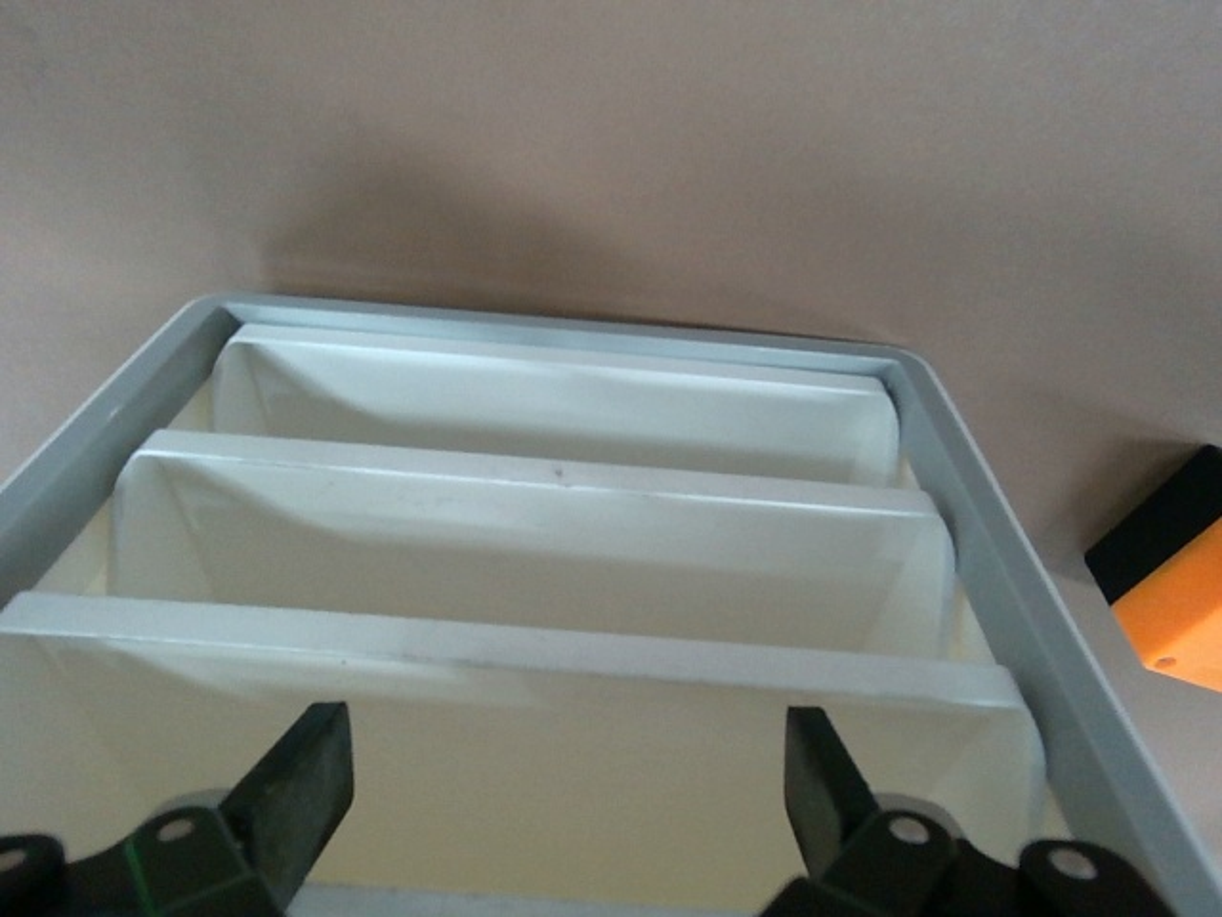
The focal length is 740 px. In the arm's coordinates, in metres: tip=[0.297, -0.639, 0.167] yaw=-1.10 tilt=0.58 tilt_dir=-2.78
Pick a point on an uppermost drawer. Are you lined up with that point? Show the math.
Uppermost drawer: pixel (573, 830)
Going straight down, the gripper lands at: (578, 684)
Error right in the picture ≈ -0.005 m
Error up in the picture ≈ -0.068 m
Picture right, in the arm's axes = (cos(yaw), sin(yaw)) = (cos(-1.10), sin(-1.10)) = (0.454, -0.891)
Picture up, in the arm's axes = (-sin(yaw), cos(yaw)) = (0.891, 0.454)
Move = error right * picture right + error up * picture up = -0.005 * (0.454, -0.891) + (-0.068) * (0.891, 0.454) = (-0.063, -0.026) m
Goal = tip + move = (0.297, -0.639) + (-0.063, -0.026) = (0.234, -0.665) m
Distance to move = sqrt((-0.063)^2 + (-0.026)^2) = 0.068 m
Lined up (within 0.02 m)? 0.068 >= 0.02, so no
